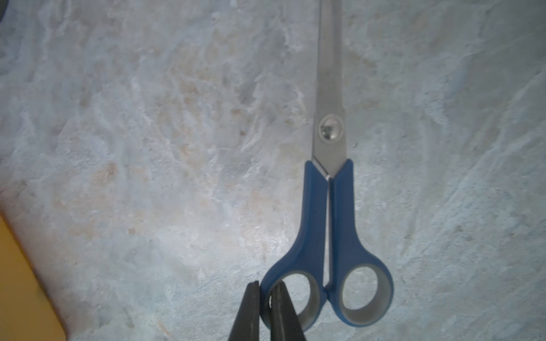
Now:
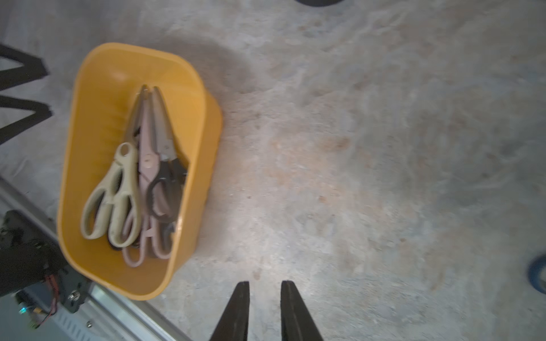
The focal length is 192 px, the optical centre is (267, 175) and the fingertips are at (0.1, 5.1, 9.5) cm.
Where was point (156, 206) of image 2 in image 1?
out of view
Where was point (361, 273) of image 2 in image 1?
[204, 277]
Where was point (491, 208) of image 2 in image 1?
[266, 161]
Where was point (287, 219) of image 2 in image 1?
[119, 264]
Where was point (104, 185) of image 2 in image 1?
out of view
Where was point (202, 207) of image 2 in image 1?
[43, 295]
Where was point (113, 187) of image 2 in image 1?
out of view
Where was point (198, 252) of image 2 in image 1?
[73, 332]
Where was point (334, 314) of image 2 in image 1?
[208, 321]
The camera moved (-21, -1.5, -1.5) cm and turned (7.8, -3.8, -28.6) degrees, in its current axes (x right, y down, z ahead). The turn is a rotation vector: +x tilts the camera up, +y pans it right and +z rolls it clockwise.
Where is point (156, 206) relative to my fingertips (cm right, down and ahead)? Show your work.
In image 1: out of view, so can't triangulate
Depth by eye ≈ 24.1 cm
Right of the camera ≈ -14.0 cm
Down from the camera ≈ 3.6 cm
Offset = (right, down, depth) − fingertips = (-14.0, 3.6, 24.1) − (0.1, 5.1, 9.5) = (-14.1, -1.5, 14.6) cm
Would closing now pinch that exact spot? no
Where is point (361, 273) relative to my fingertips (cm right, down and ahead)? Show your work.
In image 1: (204, 277)
Lens distortion: small
Without the rotation = (204, 277) rotated by (-7.8, 3.8, 28.6) degrees = (164, 266)
Shift in x = 164 − 361 = -197 px
Pixels from centre = 164 − 267 = -103 px
Depth = (focal length × move right − pixels from centre × move ahead) / shift = (192 × (-21) − (-103) × (-1.5)) / (-197) = (-4032 − 154.5) / (-197) = -4186.5 / (-197) = 21.3 cm
Right of the camera ≈ 10.5 cm
Down from the camera ≈ 10.1 cm
Offset = (right, down, depth) − fingertips = (10.5, 10.1, 21.3) − (0.1, 5.1, 9.5) = (10.4, 5.0, 11.8) cm
Would closing now pinch that exact spot? no
